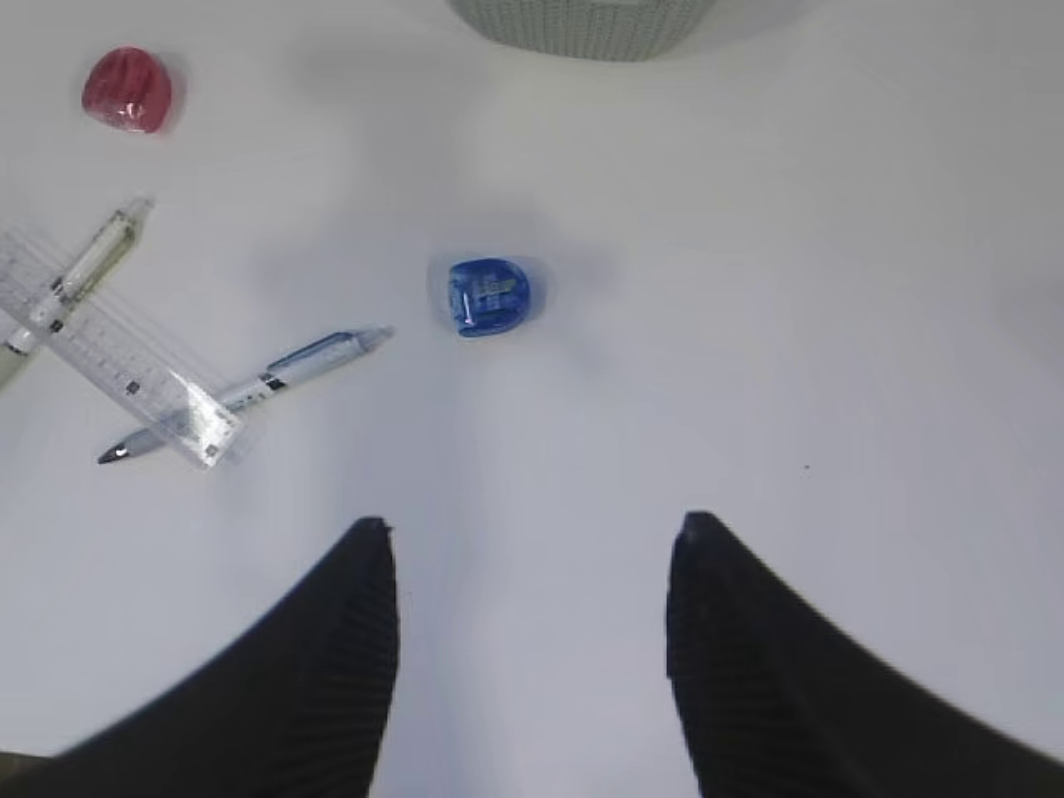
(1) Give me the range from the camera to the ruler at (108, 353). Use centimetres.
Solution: 41.3 cm.
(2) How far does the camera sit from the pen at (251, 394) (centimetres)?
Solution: 40.2 cm.
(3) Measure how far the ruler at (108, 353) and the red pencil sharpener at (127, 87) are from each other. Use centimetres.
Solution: 13.5 cm.
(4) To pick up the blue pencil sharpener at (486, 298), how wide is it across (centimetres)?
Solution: 4.3 cm.
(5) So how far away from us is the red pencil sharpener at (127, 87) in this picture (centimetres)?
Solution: 41.7 cm.
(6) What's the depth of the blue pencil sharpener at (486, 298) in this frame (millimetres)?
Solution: 399 mm.
